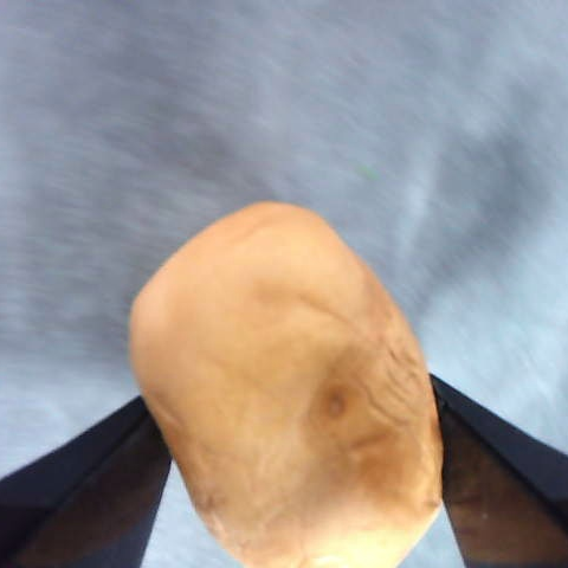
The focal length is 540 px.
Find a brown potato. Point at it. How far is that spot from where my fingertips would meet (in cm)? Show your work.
Where the fingertips would meet: pixel (299, 393), depth ~ 13.3 cm
Brown potato: pixel (276, 360), depth ~ 9.1 cm
Forward = object depth - fingertip depth = 9.1 - 13.3 = -4.2 cm
Right of the fingertips ~ -0.4 cm
Down from the fingertips ~ -1.4 cm
Distance = sqrt(forward**2 + right**2 + down**2) = sqrt((-4.2)**2 + (-0.4)**2 + (-1.4)**2) = 4.4 cm
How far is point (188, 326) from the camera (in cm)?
9.3
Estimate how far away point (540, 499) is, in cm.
7.9
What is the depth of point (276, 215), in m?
0.101
